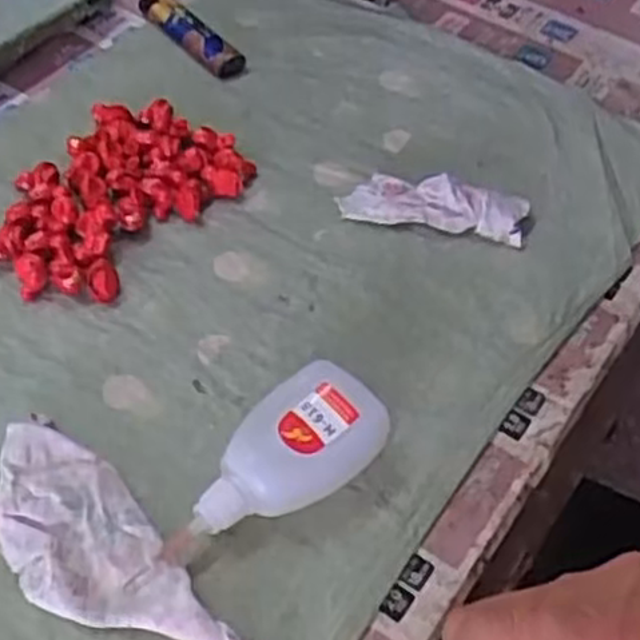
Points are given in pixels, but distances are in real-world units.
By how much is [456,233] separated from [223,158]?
119 millimetres

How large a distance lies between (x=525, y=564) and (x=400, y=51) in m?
0.30

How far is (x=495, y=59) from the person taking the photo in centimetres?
53.9

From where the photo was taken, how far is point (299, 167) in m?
0.47

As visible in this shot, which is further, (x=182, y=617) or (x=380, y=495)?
(x=380, y=495)

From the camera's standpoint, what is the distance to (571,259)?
0.45 m

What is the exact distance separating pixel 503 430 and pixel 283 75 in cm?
24.7

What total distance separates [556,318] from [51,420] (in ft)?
0.74

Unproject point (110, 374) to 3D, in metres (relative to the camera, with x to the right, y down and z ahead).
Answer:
(-0.088, 0.023, 0.379)

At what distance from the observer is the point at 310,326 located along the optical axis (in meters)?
0.41

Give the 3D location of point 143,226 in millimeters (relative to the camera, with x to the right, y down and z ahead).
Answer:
(-84, -44, 431)

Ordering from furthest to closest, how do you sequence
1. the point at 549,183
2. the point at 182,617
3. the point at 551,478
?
the point at 549,183
the point at 551,478
the point at 182,617

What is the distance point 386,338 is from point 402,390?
0.089ft

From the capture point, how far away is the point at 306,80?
1.701ft

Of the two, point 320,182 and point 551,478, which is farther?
point 320,182

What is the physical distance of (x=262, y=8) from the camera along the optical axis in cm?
55.7

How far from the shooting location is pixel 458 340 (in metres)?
0.41

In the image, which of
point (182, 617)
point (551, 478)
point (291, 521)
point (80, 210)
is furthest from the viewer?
point (80, 210)

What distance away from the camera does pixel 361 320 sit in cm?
41.3

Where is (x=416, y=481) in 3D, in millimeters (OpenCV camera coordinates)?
(37, 63, 361)

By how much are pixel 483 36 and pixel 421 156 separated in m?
0.12

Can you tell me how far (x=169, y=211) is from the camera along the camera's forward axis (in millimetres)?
437
